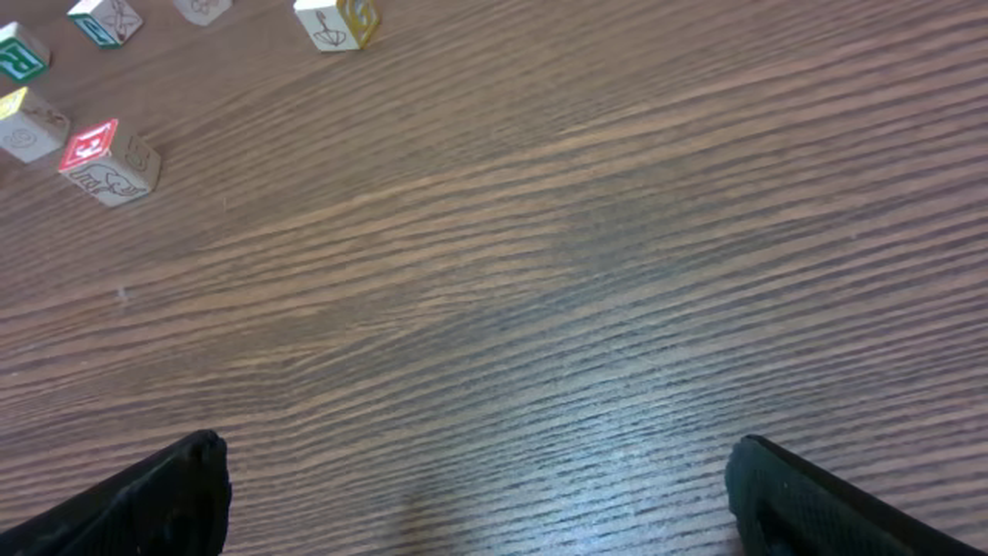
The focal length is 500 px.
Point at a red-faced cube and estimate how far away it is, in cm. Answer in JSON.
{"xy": [111, 164], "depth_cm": 25.7}
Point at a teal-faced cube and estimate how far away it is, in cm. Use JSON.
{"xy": [25, 54], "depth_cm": 40.9}
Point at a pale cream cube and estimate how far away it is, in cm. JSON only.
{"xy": [33, 122], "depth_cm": 32.0}
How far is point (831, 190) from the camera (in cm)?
15.9
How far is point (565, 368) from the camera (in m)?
0.155
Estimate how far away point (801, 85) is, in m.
0.184
